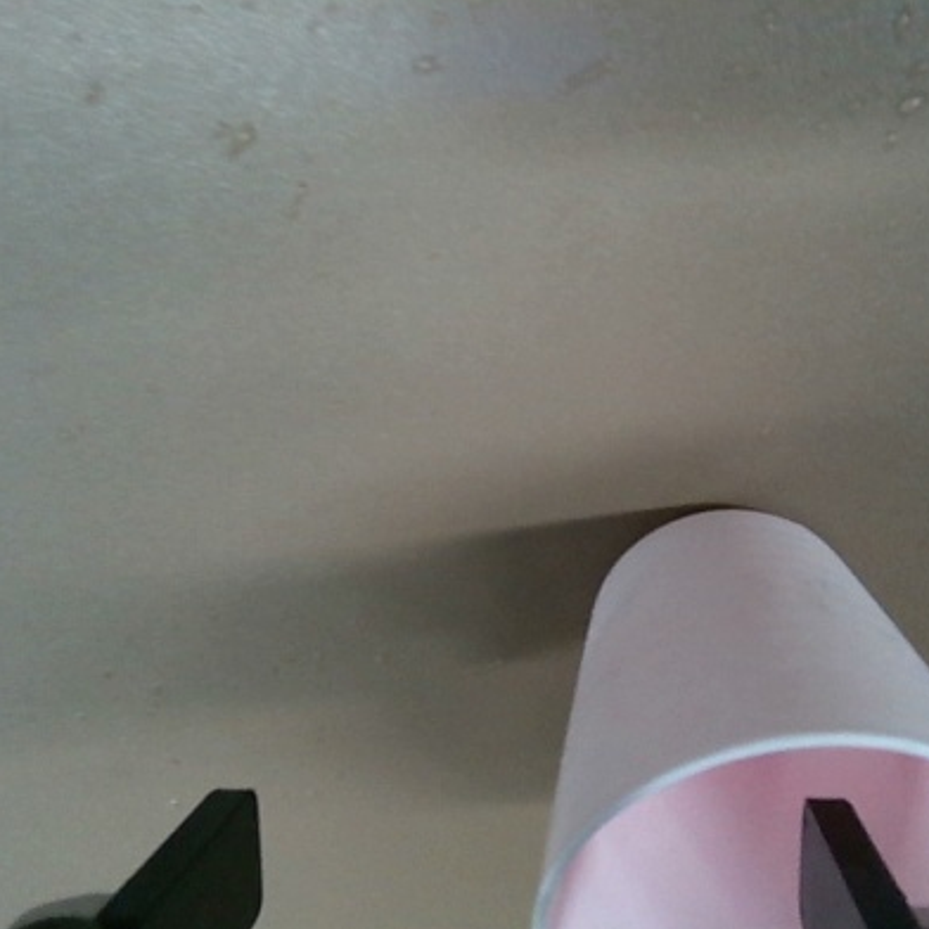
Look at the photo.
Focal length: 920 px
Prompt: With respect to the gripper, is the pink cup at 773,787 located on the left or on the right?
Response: right

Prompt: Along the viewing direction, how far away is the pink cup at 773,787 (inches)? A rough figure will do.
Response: 8 inches

